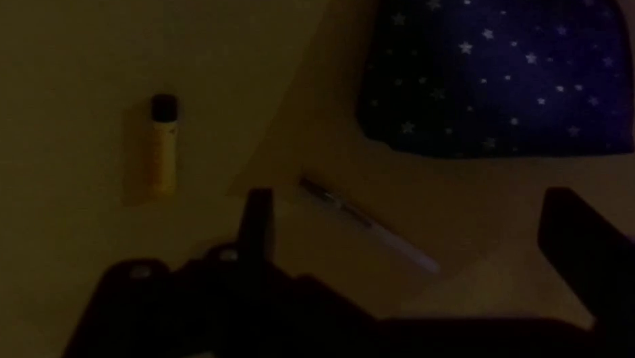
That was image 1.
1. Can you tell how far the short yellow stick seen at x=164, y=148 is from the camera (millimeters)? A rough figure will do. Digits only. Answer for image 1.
341
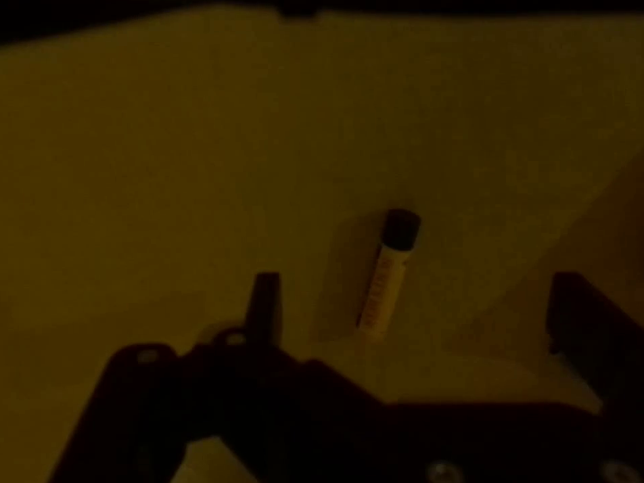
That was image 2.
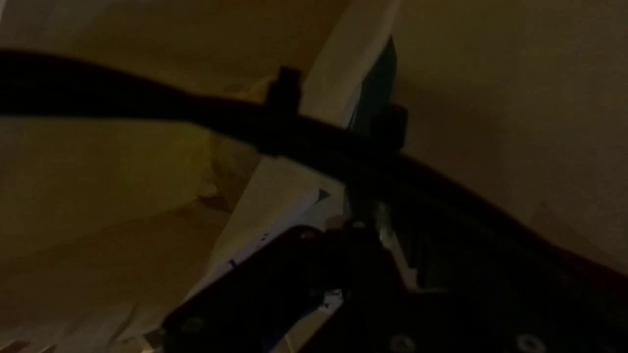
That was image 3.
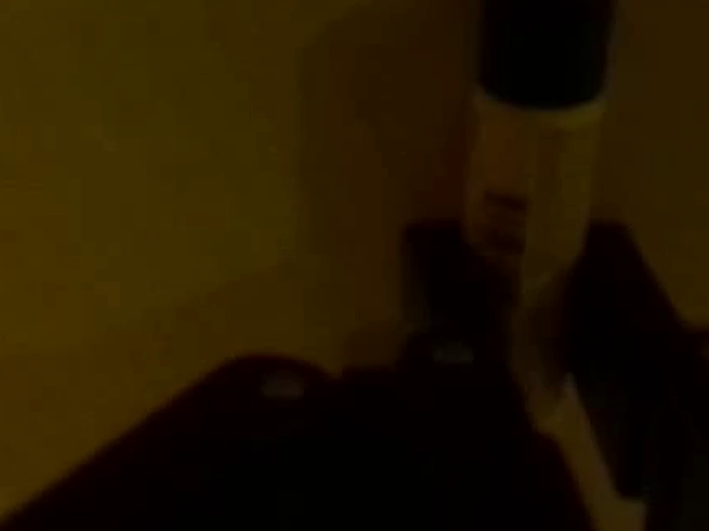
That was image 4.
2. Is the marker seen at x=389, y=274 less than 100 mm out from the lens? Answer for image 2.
no
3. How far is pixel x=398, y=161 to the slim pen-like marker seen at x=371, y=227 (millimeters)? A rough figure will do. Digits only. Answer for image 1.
58
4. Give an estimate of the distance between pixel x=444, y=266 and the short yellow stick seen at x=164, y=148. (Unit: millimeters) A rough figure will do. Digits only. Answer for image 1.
246
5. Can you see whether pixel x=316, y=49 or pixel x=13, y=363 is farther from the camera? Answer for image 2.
pixel x=13, y=363
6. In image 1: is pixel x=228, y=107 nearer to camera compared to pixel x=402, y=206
yes
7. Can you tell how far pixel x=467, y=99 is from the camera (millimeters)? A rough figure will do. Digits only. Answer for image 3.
486
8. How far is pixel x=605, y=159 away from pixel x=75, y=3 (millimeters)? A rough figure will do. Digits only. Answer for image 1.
411
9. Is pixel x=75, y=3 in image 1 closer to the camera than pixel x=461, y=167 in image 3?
yes
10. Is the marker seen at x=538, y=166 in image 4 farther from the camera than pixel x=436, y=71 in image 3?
no
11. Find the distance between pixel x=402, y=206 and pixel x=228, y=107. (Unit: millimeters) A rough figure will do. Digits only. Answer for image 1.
156
